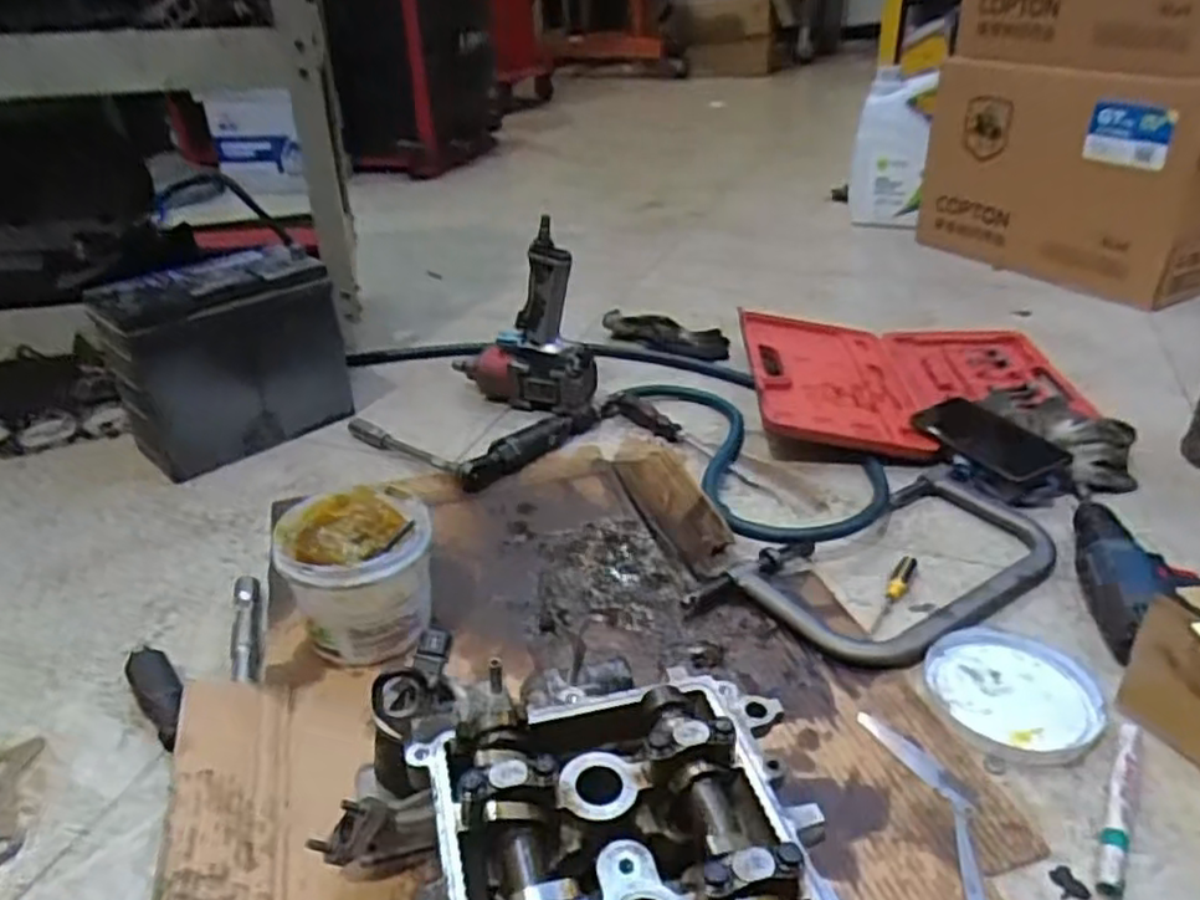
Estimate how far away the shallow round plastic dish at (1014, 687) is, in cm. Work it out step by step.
Edge pixels: (925, 655), (1100, 737)
Actual size ≈ 14.8 cm
Apparent size = √((1100 - 925)² + (737 - 655)²) = 193 px
Focal length ≈ 840 px
Depth = focal length · actual size / apparent size = 840 · 14.8 / 193 = 64.4 cm
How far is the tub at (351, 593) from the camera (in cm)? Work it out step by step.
Edge pixels: (352, 486), (352, 667)
Actual size ≈ 15.1 cm
Apparent size = 667 - 486 = 181 px
Depth = focal length · actual size / apparent size = 840 · 15.1 / 181 = 70.1 cm
